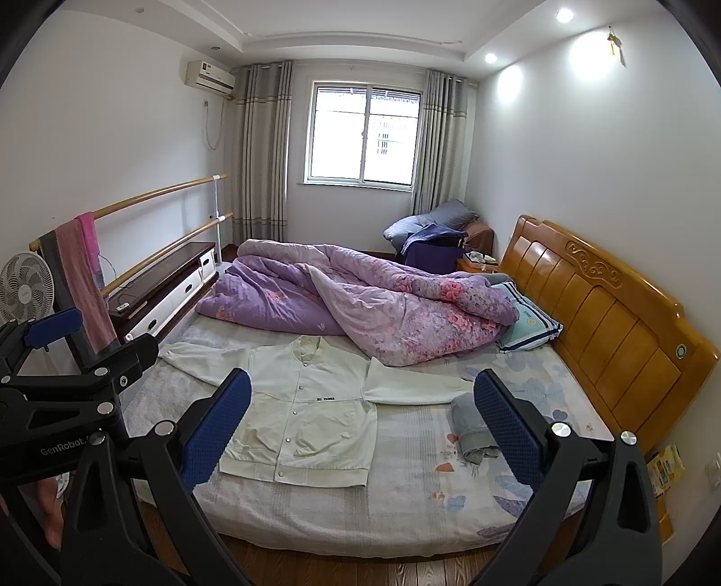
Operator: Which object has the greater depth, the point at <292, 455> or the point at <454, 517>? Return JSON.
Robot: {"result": "point at <292, 455>"}
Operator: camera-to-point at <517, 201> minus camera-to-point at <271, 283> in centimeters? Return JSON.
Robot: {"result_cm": 59}
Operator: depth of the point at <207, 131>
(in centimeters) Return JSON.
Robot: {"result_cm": 255}
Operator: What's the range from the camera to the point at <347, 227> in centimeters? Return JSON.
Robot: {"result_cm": 363}
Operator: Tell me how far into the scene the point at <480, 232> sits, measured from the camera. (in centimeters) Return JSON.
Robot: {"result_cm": 265}
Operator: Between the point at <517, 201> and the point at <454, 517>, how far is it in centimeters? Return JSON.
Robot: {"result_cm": 246}
